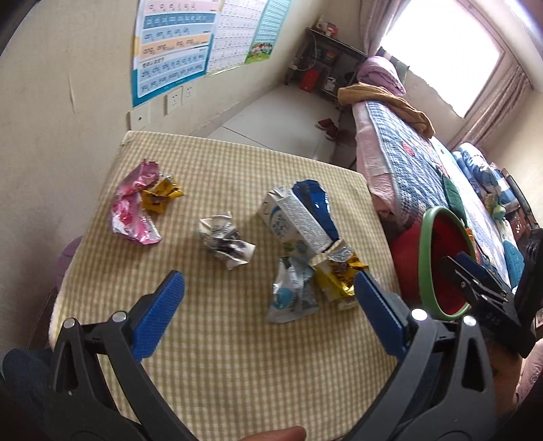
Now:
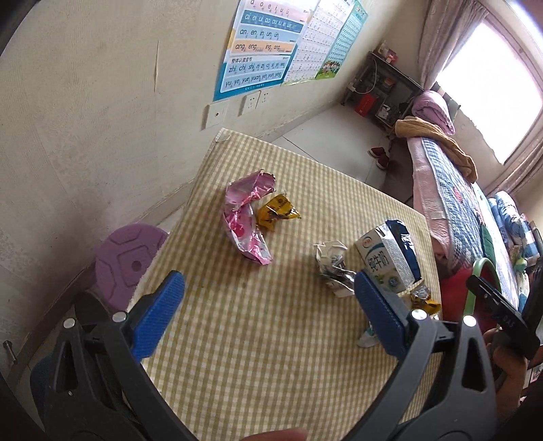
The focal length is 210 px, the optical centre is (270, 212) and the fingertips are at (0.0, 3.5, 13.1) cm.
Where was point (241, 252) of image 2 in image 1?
[128, 237]
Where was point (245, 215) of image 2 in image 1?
[134, 204]
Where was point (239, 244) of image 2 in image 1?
[127, 230]
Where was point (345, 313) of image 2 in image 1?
[247, 286]
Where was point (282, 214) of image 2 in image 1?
[162, 196]
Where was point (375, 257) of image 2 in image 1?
[277, 223]
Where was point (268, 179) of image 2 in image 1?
[153, 167]
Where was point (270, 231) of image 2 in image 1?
[161, 214]
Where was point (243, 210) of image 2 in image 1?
[133, 199]
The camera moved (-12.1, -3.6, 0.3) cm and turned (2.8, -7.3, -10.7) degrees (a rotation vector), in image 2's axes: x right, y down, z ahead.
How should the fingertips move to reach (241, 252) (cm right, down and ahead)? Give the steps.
In image 1: (128, 237)
Lens distortion: too large to triangulate
Estimated depth ≈ 21.1 cm
Right of the camera = (x - centre x) × depth / focal length = (241 - 270) × 21.1 / 210 = -2.9 cm
Down from the camera = (y - centre y) × depth / focal length = (252 - 212) × 21.1 / 210 = 4.0 cm
Offset = (right, down, depth) - fingertips = (-2.9, 4.0, 21.1) - (0.0, 3.5, 13.1) = (-2.9, 0.5, 8.0) cm
Between the fingers? no
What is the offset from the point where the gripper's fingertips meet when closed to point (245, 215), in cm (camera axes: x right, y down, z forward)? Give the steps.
In image 1: (134, 204)
Lens distortion: too large to triangulate
Estimated depth ≈ 26.8 cm
Right of the camera = (x - centre x) × depth / focal length = (245 - 270) × 26.8 / 210 = -3.2 cm
Down from the camera = (y - centre y) × depth / focal length = (215 - 212) × 26.8 / 210 = 0.4 cm
Offset = (right, down, depth) - fingertips = (-3.2, 0.4, 26.8) - (0.0, 3.5, 13.1) = (-3.2, -3.1, 13.7) cm
Between the fingers? no
